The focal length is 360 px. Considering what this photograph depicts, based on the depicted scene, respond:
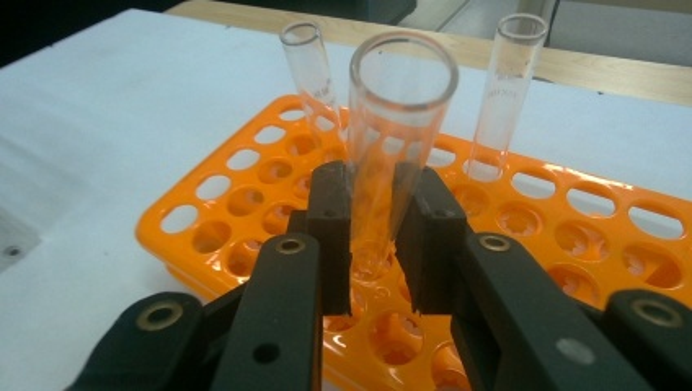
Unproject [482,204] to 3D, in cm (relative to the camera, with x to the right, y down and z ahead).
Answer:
(5.9, 0.4, 15.3)

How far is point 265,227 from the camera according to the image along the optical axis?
157 millimetres

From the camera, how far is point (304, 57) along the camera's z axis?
12.8 centimetres

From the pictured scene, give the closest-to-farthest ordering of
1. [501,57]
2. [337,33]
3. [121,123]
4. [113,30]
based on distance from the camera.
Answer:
[501,57] → [121,123] → [337,33] → [113,30]

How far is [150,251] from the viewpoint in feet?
0.526

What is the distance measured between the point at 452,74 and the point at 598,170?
0.687ft

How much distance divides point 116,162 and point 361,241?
0.263m

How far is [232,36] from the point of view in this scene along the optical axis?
414 millimetres

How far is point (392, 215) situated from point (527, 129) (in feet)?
0.694

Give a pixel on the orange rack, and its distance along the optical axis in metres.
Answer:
(212, 220), 0.161 metres

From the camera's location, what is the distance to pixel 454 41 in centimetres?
39.2

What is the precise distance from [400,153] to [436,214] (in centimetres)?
1.8

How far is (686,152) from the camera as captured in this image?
22.2 cm

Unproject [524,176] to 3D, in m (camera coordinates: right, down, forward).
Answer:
(0.083, -0.009, 0.164)

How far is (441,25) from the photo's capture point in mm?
1927

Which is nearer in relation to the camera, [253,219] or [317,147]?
[253,219]

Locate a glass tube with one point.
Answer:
(392, 153)

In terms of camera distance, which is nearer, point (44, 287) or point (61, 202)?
point (44, 287)

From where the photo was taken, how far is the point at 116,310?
0.191 meters
